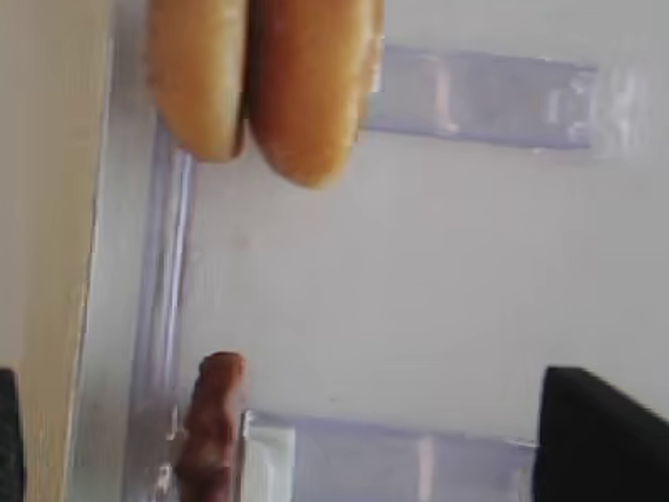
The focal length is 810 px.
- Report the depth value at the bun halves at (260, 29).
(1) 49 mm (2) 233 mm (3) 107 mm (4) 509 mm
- 2
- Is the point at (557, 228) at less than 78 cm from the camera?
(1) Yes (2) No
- 1
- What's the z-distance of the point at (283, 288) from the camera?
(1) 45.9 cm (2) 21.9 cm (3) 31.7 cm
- 3
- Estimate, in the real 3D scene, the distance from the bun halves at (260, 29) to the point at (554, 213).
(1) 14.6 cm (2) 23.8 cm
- 1
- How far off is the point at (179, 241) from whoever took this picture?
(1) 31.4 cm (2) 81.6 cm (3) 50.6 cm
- 1
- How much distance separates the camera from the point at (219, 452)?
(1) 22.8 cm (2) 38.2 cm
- 1
